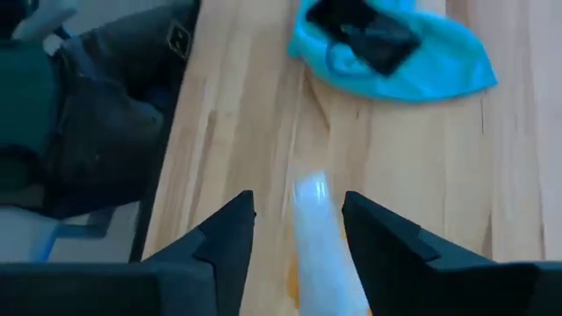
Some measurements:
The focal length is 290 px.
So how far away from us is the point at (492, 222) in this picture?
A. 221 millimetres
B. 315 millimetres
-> B
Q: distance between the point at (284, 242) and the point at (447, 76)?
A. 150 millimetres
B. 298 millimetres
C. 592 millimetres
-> B
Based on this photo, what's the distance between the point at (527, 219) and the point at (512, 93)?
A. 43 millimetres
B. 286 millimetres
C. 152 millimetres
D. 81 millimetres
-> C
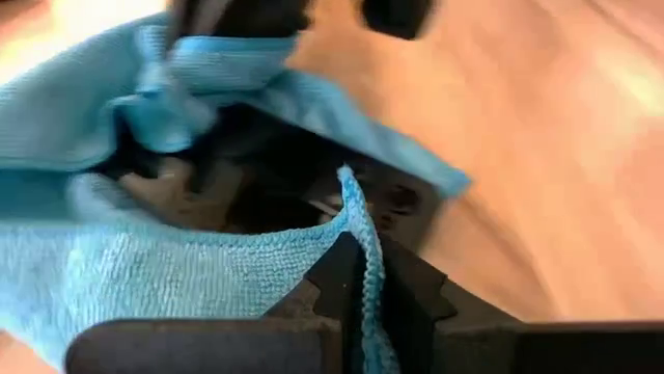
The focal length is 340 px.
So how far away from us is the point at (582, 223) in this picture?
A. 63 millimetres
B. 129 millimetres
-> B
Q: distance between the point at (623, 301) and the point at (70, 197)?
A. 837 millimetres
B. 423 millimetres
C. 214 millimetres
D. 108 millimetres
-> C
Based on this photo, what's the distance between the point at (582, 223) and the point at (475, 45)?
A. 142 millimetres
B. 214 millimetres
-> A
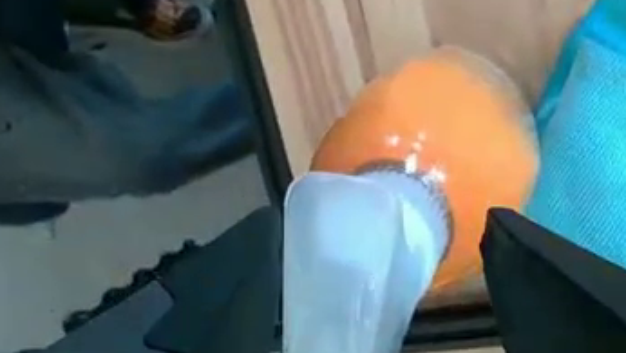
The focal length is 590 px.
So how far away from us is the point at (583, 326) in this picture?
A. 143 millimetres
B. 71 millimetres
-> B
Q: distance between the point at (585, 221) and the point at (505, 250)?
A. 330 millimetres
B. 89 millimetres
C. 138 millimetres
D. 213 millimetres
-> D
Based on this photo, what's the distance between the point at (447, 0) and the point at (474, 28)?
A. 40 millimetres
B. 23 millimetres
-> B
